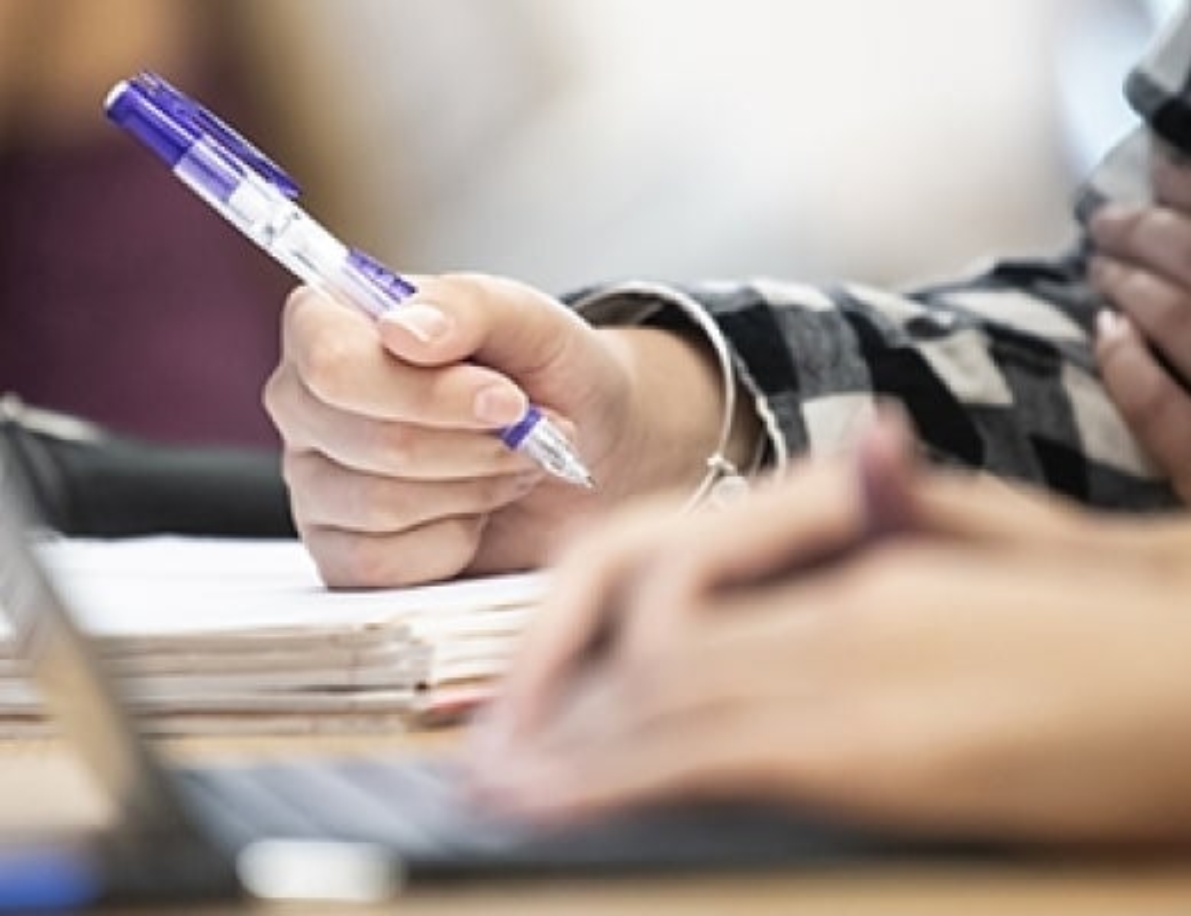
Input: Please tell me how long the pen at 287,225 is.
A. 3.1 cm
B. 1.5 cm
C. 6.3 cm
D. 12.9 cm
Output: D
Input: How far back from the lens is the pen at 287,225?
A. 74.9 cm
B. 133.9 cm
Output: A
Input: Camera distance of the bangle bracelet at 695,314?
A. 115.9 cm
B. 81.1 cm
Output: B
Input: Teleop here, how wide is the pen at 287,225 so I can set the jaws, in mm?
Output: 11 mm.
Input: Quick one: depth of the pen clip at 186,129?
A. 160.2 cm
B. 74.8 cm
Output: B
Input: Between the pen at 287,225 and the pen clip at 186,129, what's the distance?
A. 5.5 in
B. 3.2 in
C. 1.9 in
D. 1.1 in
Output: D
